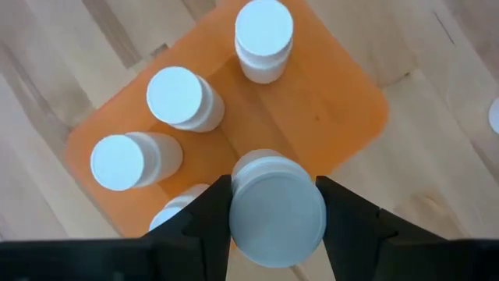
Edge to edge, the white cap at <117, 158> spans three centimetres.
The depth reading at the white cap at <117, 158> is sixteen centimetres.
